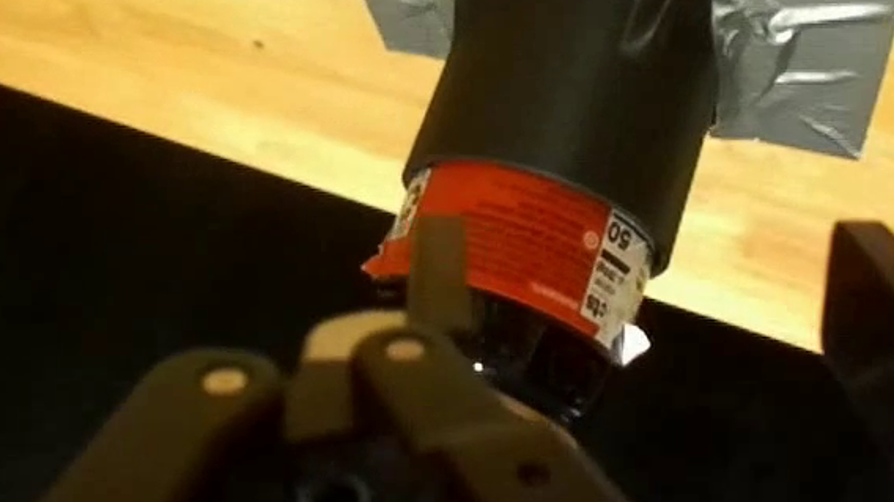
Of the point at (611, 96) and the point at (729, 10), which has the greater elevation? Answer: The point at (611, 96).
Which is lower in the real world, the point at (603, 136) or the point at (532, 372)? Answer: The point at (603, 136).
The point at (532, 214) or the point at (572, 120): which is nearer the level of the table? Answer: The point at (572, 120).
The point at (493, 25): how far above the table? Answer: 1.1 inches.
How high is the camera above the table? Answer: 7.0 inches.
